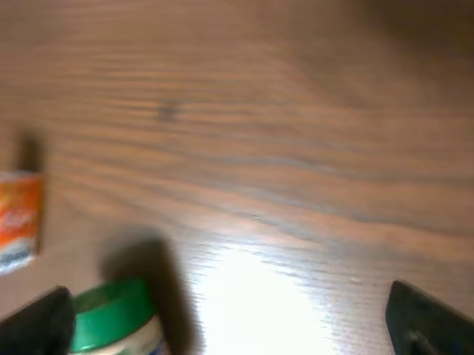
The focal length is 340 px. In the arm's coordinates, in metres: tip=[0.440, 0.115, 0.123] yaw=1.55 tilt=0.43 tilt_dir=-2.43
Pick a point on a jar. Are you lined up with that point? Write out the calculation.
Jar: at (119, 348)
Where the gripper would land: (286, 220)
Gap right in the image ≈ -0.092 m
Gap up in the image ≈ -0.075 m
Image right, in the arm's axes = (cos(yaw), sin(yaw)) = (cos(1.55), sin(1.55)) = (0.021, 1.000)
Image up, in the arm's axes = (-sin(yaw), cos(yaw)) = (-1.000, 0.021)
Move = gap right × image right + gap up × image up = -0.092 × (0.021, 1.000) + (-0.075) × (-1.000, 0.021) = (0.073, -0.094) m
Target = tip + move = (0.440, 0.115) + (0.073, -0.094) = (0.513, 0.021) m
Length of the move = √(0.073² + (-0.094)²) = 0.119 m
Lined up (within 0.02 m)? 0.119 ≥ 0.02, so no
